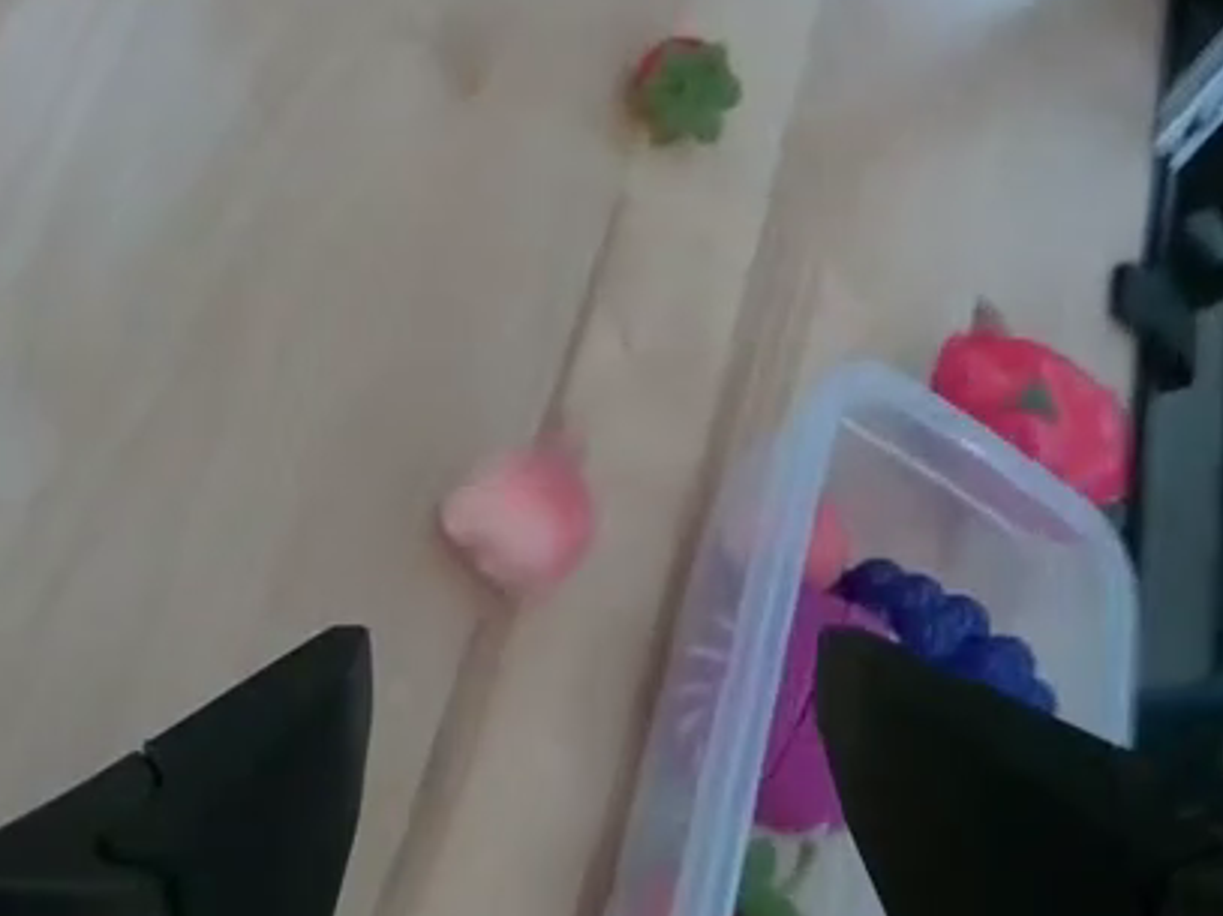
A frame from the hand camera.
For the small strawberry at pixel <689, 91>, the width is 3.2 centimeters.
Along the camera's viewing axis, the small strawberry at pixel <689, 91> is 27.0 centimeters out.
